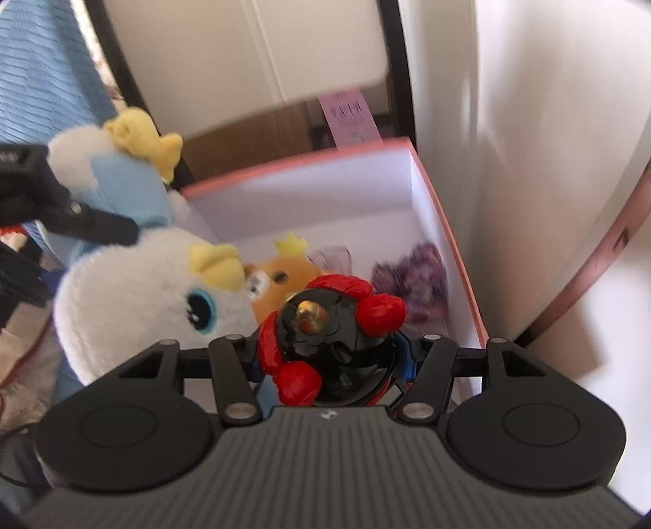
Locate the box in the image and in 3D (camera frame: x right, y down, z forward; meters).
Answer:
(444, 244), at (0.101, -0.007, 0.253)

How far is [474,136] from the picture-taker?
411 millimetres

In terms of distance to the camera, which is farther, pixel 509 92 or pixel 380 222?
pixel 380 222

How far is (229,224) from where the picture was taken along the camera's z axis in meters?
0.401

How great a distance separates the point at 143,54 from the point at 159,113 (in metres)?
0.081

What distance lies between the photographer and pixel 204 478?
0.117 ft

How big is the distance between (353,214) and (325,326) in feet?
1.057

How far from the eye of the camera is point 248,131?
0.713 meters

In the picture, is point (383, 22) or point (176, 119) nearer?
point (383, 22)

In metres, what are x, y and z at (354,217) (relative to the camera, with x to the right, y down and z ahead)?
(0.033, -0.049, 0.413)

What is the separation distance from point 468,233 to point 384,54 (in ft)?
1.137

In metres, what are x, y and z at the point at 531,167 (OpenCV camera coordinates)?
(0.202, -0.086, 0.241)

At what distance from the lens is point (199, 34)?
0.773 feet

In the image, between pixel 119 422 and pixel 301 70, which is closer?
pixel 119 422

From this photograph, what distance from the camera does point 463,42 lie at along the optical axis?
34.5 cm

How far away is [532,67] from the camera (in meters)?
0.190

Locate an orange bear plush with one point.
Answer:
[281, 281]

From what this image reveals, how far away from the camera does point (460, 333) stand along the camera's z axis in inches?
9.05

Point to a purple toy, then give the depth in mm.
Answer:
[415,281], 276 mm

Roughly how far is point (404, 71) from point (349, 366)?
32.7 cm
